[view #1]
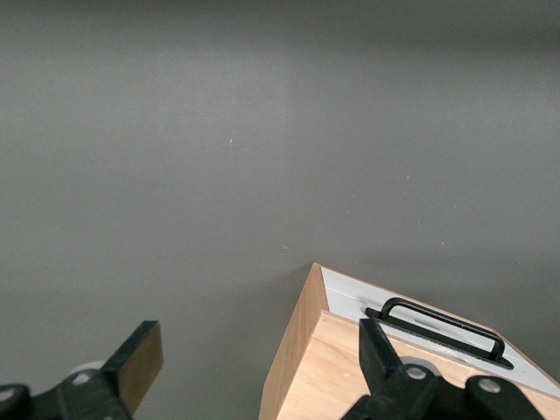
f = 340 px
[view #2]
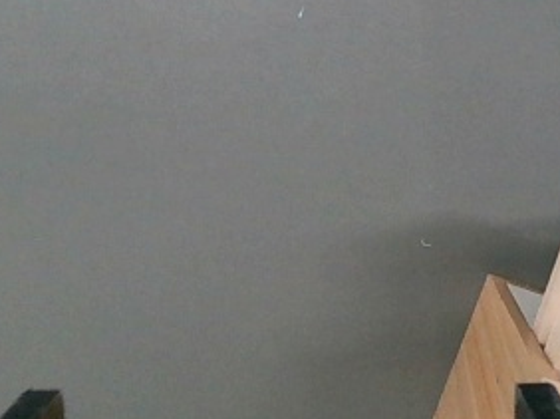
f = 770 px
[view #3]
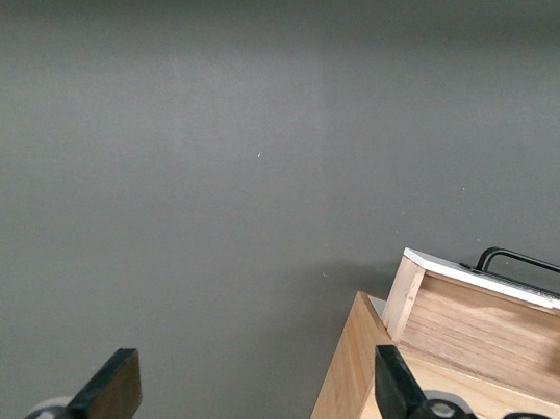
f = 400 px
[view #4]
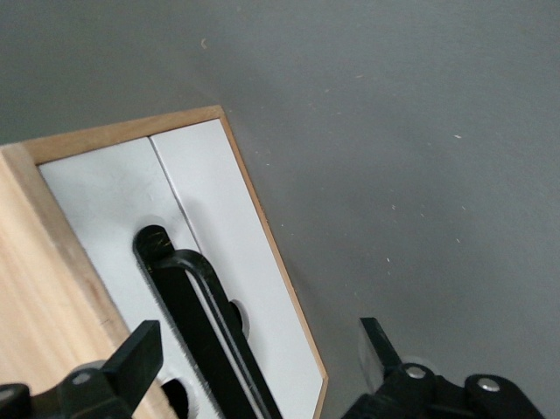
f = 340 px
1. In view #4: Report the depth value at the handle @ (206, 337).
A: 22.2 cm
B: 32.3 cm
A
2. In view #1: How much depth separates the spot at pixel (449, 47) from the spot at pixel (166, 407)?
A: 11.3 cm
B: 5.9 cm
A
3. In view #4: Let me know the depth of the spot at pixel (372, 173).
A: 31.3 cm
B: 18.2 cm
A
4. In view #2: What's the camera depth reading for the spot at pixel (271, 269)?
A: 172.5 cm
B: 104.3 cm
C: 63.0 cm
C
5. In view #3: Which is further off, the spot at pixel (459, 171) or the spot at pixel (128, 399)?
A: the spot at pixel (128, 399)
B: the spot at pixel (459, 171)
B
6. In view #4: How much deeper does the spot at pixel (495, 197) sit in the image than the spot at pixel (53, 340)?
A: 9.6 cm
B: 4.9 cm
A
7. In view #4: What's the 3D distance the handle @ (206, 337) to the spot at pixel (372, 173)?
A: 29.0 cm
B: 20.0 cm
B
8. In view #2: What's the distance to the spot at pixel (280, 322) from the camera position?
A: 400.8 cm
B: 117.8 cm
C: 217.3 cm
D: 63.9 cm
D
